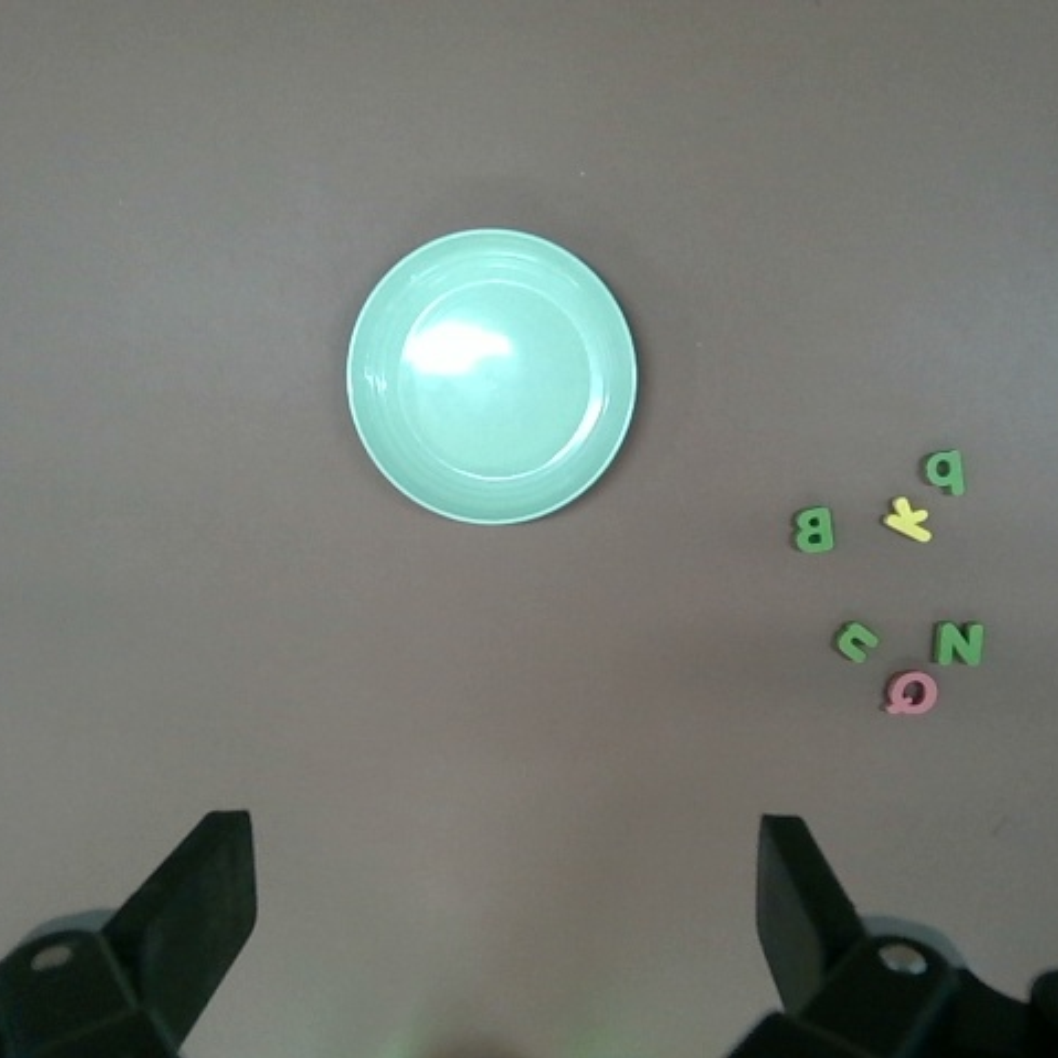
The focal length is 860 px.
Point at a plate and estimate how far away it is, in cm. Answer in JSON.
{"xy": [491, 365], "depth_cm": 60.4}
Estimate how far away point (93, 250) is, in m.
0.607
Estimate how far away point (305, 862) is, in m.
0.677
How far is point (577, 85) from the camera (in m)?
0.574
